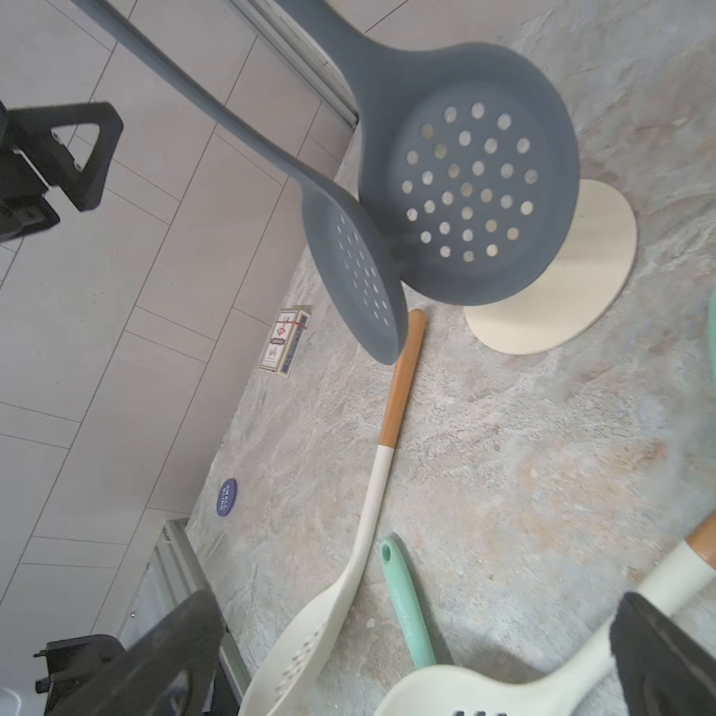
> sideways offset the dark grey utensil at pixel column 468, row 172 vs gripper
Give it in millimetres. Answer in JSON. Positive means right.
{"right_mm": 26}
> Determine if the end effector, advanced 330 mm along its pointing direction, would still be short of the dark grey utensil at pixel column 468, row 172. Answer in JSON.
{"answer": false}
